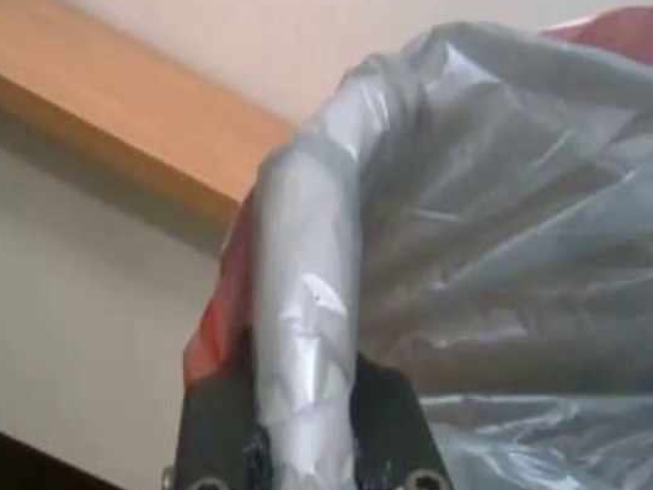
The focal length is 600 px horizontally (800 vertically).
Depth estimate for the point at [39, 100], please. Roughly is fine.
12 inches

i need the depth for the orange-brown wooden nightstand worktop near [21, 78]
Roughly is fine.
13 inches

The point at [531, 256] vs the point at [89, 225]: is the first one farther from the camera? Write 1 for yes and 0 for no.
0

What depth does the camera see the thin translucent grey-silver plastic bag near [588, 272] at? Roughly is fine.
8 inches

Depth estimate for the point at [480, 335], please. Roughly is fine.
8 inches

